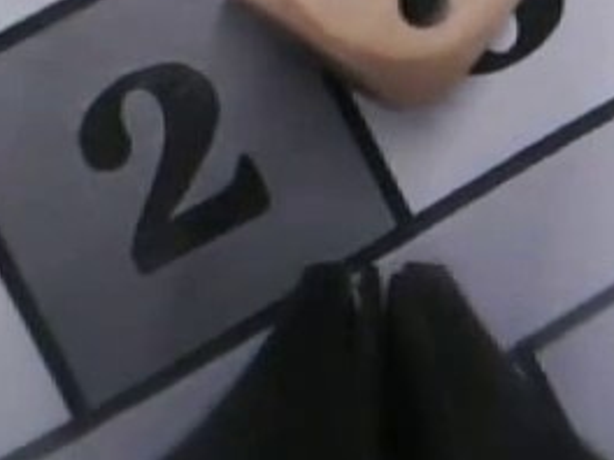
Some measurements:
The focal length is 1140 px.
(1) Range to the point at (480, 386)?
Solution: 9.1 cm.
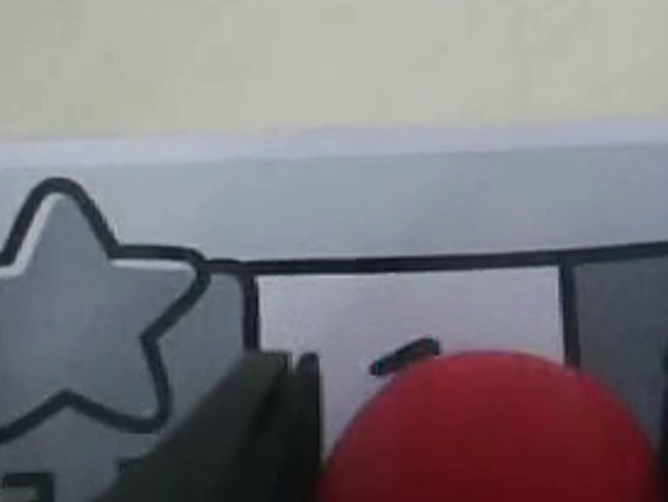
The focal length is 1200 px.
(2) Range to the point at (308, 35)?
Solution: 18.2 cm.
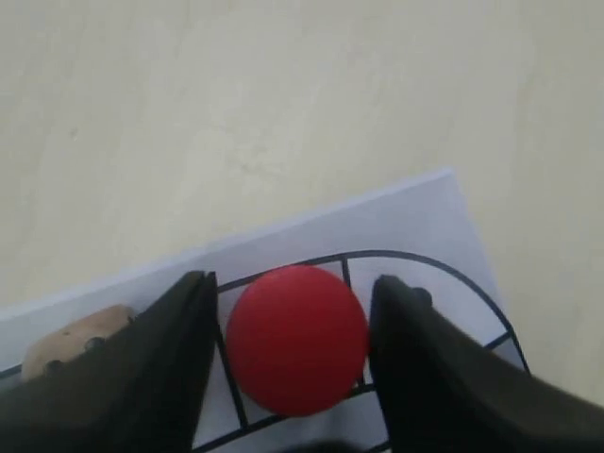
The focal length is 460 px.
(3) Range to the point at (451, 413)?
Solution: 6.8 cm.
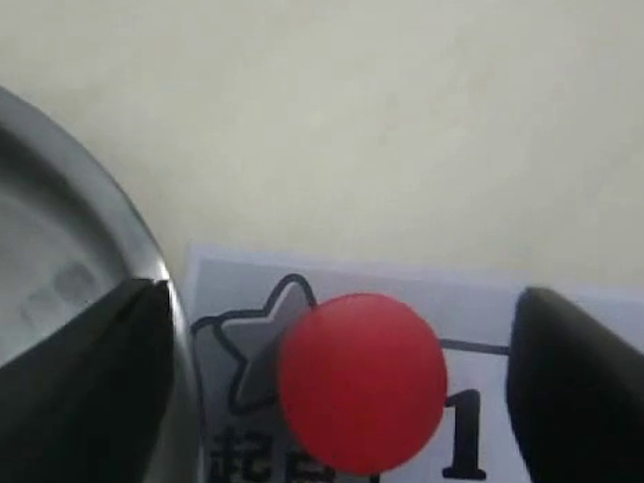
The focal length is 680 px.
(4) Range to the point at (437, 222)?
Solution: 19.8 cm.
